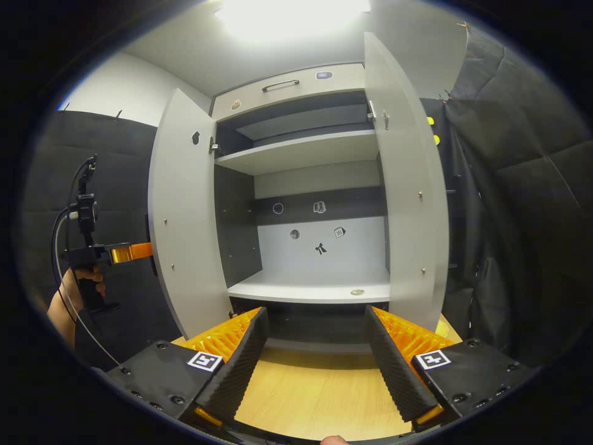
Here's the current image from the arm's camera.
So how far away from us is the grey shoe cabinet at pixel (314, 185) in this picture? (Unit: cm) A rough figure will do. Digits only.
80
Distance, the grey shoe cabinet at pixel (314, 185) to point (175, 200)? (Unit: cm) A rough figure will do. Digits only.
54
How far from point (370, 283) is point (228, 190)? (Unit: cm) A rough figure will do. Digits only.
59
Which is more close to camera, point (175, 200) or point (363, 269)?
point (175, 200)
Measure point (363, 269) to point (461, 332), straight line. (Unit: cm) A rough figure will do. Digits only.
82
